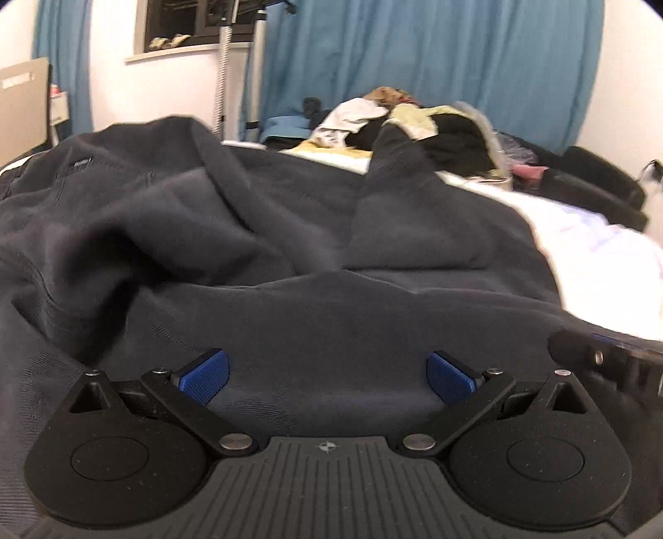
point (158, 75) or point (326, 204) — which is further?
point (158, 75)

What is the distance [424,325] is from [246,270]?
0.094 meters

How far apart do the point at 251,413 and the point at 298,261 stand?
0.097 meters

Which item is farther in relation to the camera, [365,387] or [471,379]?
[365,387]

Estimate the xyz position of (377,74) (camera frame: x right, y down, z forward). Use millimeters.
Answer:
(213, -866, 1109)

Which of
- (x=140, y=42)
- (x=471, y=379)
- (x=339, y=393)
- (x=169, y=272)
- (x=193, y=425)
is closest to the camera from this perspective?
(x=193, y=425)

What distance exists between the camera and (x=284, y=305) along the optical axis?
13.2 centimetres

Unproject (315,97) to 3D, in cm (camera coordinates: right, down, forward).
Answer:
(-5.1, -77.3, 117.7)

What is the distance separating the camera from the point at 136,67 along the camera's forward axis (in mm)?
1033

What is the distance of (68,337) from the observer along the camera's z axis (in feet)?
0.346

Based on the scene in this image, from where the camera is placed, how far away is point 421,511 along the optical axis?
0.041 metres

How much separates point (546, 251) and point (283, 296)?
313mm

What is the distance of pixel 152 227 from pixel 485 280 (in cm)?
22.1

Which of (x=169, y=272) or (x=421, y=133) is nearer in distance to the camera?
(x=169, y=272)

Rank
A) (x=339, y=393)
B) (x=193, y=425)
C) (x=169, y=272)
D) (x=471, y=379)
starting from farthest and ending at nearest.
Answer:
(x=169, y=272), (x=339, y=393), (x=471, y=379), (x=193, y=425)

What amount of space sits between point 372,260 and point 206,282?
0.104m

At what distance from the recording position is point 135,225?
11.5cm

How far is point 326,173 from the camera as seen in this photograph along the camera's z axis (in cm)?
30.5

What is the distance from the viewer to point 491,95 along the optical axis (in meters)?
1.122

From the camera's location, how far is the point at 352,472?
5.2 centimetres

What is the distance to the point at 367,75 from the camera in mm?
1109

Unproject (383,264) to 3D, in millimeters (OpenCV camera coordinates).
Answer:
(37, -9, 201)

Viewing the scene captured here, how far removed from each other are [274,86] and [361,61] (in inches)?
15.18
